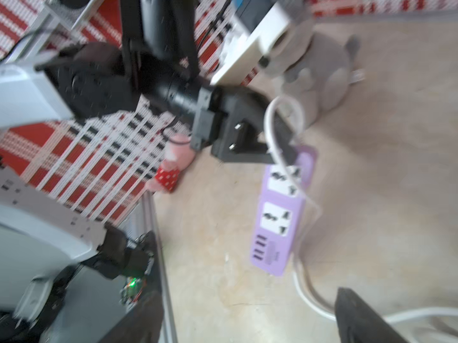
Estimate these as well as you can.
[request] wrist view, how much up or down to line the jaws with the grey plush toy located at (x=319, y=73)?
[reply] up: 8.8 centimeters
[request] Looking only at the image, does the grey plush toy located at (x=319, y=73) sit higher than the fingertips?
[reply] yes
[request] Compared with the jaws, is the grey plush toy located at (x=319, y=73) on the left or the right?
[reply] right
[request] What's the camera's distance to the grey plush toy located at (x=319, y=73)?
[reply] 37.4 centimeters
